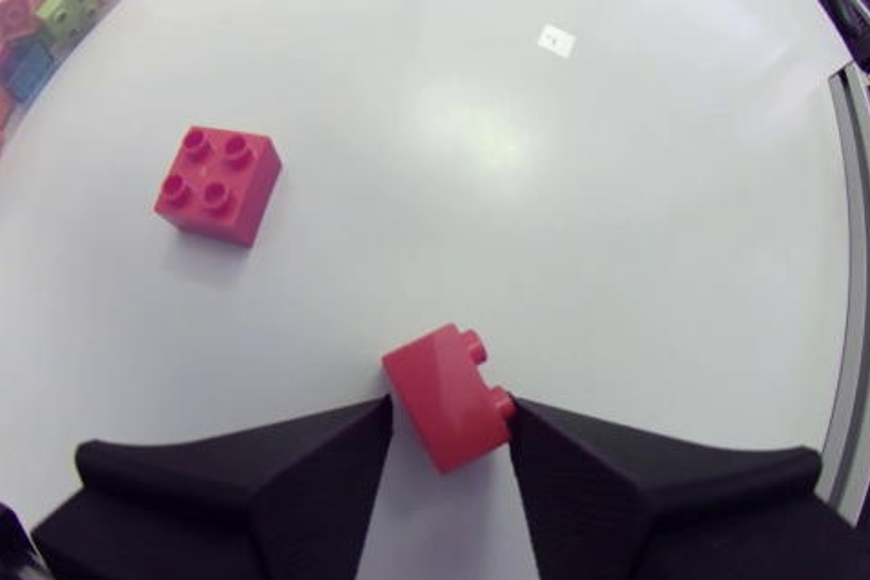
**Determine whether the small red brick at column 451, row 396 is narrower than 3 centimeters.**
yes

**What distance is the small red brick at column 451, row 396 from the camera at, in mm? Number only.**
97

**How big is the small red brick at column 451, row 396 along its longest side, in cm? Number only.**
3.2

